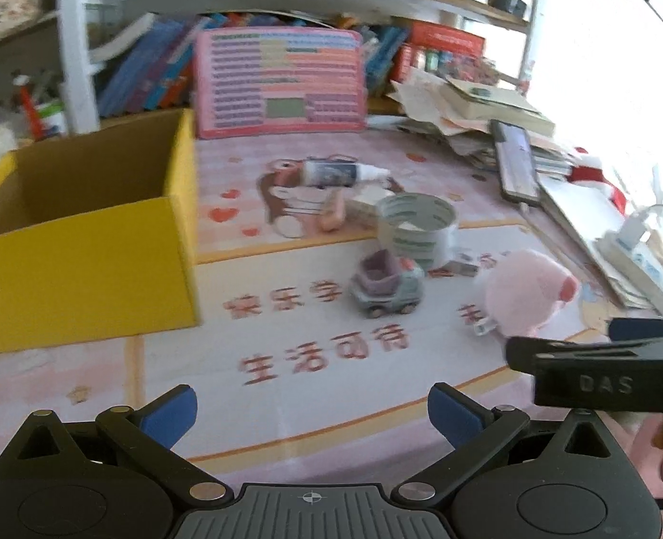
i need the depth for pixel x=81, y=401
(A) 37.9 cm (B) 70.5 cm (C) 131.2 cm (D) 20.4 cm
D
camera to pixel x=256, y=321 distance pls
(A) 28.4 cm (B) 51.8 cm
A
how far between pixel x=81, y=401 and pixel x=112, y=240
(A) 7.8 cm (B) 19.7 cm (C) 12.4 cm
C
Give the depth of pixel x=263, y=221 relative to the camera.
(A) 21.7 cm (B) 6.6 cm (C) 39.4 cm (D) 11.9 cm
C
